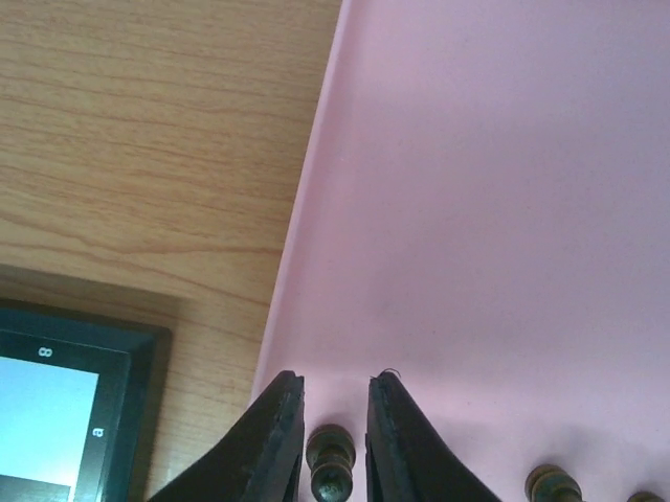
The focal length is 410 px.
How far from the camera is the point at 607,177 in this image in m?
0.140

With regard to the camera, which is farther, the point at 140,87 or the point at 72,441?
the point at 140,87

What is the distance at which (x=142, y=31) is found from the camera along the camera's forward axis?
14.1 cm

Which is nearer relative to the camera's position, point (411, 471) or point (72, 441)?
point (411, 471)

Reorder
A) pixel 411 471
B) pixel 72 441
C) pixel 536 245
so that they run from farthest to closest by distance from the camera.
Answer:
1. pixel 536 245
2. pixel 72 441
3. pixel 411 471

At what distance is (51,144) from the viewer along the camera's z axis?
138mm

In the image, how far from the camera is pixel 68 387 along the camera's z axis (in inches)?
4.66

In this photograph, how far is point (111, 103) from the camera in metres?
0.139

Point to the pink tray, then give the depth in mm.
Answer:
(503, 209), 139 mm

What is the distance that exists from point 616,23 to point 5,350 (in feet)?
0.737

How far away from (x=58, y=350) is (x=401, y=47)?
14.5 cm

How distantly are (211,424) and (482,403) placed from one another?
0.090m

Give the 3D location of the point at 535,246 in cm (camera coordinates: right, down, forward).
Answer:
(6.8, -0.1, 13.9)

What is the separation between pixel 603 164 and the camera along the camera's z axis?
0.461ft

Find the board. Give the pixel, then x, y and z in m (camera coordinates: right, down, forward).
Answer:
[63,408], at (-0.079, 0.046, 0.118)

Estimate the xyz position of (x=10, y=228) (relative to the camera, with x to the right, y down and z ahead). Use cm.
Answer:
(-10.9, -0.7, 13.6)

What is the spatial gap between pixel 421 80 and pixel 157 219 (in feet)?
0.332

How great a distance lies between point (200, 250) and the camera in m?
0.138

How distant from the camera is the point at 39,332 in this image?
0.119 metres
